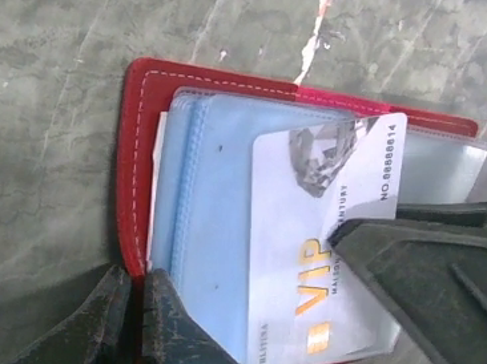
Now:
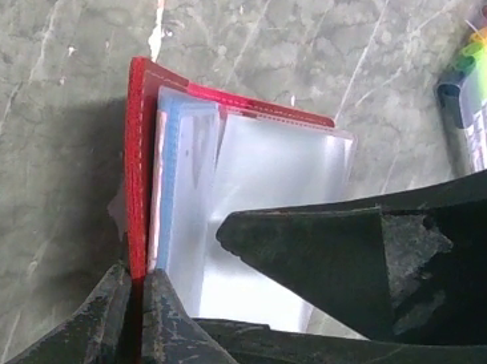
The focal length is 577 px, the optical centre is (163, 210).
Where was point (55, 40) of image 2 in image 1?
[209, 42]
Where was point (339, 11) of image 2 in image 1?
out of view
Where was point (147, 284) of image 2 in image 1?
on the gripper
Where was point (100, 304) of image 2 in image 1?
on the gripper
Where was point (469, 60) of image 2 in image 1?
out of view
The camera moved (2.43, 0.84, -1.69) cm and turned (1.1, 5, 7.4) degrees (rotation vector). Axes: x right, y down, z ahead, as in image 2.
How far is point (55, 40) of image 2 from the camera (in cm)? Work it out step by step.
In image 1: (209, 42)
Lens distortion: small
Without the rotation = (209, 42) rotated by (-1.1, -5, -7.4) degrees = (137, 53)
Disparity in x = 137 - 55 = 82 px
Pixels from centre = 137 - 163 = -26 px
Depth = (focal length × move right - pixels from centre × move ahead) / disparity = (577 × 2.43 - (-26) × (-1.69)) / 82 = (1402.11 - 43.94) / 82 = 1358.17 / 82 = 16.6 cm
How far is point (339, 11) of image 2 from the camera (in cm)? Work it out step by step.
In image 1: out of view, so can't triangulate
Estimated depth ≈ 25.6 cm
